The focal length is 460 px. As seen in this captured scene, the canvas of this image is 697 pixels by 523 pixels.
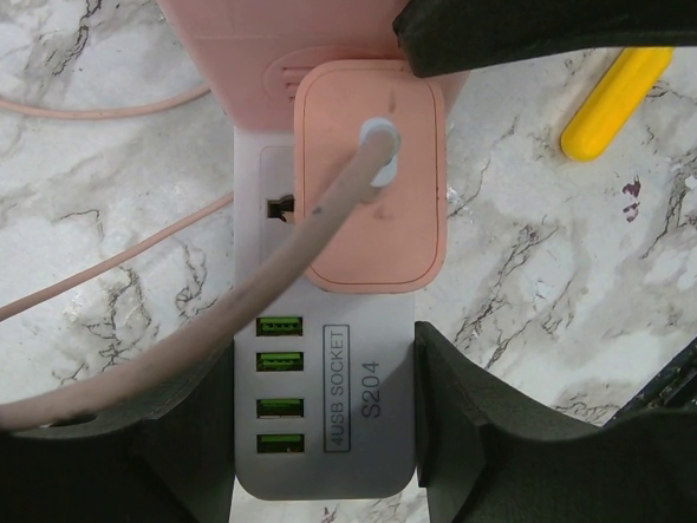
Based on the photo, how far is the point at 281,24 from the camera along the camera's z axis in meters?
0.079

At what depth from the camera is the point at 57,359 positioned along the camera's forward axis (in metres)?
0.189

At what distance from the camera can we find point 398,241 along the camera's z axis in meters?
0.083

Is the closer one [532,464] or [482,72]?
[532,464]

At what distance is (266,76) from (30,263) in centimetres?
14.4

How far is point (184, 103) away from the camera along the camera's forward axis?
18.1 centimetres

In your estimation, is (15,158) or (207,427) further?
(15,158)

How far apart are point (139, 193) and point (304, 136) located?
4.95 inches

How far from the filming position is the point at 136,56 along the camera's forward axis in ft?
0.575

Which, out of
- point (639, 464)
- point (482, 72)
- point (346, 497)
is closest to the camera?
point (639, 464)

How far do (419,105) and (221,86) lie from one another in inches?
1.74

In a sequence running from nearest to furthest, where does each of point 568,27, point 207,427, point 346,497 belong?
point 568,27, point 207,427, point 346,497

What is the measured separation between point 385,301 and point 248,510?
15.3 cm

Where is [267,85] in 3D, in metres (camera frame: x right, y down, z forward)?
(-0.017, -0.037, 0.099)

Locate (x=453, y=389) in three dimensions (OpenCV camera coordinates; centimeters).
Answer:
(2.1, 2.5, 9.1)

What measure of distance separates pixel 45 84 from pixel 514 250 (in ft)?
0.671

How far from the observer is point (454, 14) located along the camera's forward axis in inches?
2.52

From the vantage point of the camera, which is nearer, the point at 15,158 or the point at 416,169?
the point at 416,169

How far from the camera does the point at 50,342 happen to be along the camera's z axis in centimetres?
18.7

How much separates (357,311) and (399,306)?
0.012 m

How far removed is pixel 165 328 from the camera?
195 millimetres

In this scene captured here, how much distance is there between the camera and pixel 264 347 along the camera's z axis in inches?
4.82

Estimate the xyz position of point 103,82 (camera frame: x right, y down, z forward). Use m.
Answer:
(-0.092, -0.067, 0.175)
